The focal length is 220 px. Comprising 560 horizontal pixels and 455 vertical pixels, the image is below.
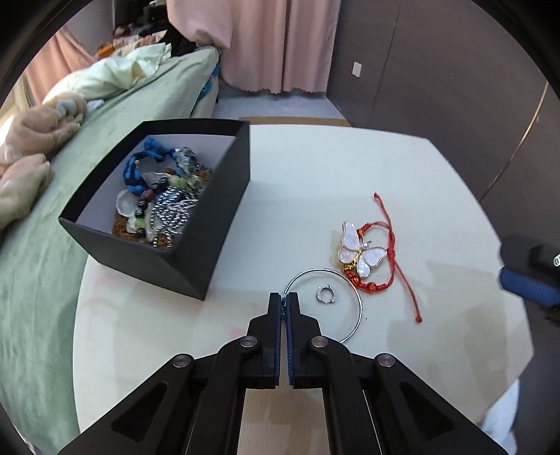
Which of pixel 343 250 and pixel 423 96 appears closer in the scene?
pixel 343 250

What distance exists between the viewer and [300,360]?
67mm

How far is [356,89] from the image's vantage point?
0.958m

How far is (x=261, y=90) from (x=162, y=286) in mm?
1694

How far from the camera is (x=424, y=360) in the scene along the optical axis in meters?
0.107

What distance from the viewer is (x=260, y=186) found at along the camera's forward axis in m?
0.180

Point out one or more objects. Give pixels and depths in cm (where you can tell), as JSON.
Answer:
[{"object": "silver bangle", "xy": [324, 305]}, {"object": "butterfly bracelet", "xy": [362, 254]}, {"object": "white table", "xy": [315, 168], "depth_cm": 19.7}, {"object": "black box", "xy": [196, 242], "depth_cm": 9.8}]

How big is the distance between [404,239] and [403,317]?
2.64 inches

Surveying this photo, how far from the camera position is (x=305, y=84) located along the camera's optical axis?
1238mm

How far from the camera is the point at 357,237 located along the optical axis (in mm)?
144

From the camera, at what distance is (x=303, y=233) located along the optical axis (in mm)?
157

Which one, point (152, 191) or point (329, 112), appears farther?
point (329, 112)

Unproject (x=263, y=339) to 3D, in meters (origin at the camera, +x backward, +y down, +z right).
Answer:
(-0.079, 0.038, -0.007)

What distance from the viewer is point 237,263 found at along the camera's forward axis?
141 millimetres

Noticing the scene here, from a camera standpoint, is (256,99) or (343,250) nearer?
(343,250)

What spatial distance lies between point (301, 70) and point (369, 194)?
4.905 ft

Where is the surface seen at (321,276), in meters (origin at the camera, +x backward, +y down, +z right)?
(-0.139, 0.022, 0.026)

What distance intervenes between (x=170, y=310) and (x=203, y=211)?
69 millimetres
